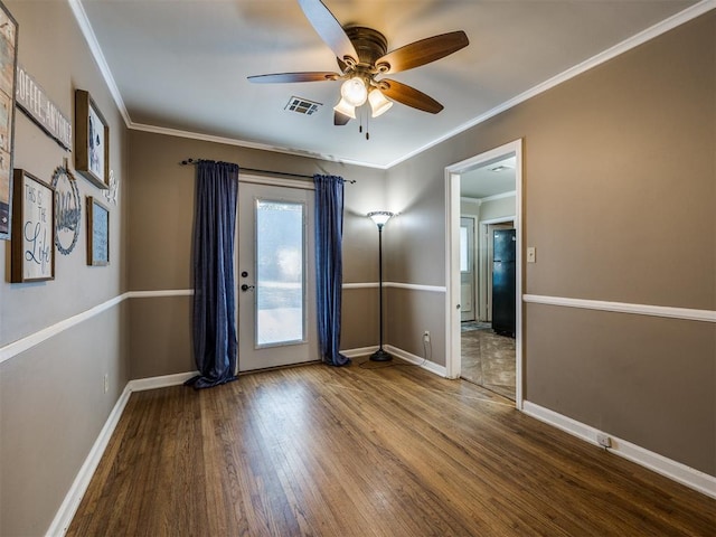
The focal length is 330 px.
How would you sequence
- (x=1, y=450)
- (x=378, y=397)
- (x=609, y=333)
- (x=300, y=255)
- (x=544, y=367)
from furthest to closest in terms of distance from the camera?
(x=300, y=255) > (x=378, y=397) > (x=544, y=367) > (x=609, y=333) > (x=1, y=450)

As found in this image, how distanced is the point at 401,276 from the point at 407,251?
0.35 m

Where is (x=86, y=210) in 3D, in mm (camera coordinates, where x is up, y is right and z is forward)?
(328, -1546, 1864)

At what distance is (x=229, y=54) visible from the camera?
206cm

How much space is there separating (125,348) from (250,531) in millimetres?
2227

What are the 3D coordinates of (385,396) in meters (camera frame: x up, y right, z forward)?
(-1.15, 0.25, 2.93)

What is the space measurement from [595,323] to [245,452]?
7.92 feet

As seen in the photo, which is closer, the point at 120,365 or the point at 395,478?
the point at 395,478

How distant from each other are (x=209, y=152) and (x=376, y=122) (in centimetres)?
174

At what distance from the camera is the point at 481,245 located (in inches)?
264

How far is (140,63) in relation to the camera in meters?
2.15

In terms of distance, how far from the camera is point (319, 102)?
2.65 m

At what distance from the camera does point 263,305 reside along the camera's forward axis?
3.62m

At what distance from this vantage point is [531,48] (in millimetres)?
2021

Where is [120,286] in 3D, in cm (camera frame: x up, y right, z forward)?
(-15, -199, 274)

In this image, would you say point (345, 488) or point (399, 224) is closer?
point (345, 488)

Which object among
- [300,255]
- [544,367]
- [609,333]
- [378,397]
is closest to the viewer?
[609,333]

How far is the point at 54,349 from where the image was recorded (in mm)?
1402

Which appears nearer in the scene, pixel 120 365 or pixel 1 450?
pixel 1 450

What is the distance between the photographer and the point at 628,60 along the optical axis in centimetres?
197

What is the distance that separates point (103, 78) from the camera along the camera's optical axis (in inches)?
86.7

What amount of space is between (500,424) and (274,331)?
2.41 metres

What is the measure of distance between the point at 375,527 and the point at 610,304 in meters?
1.89
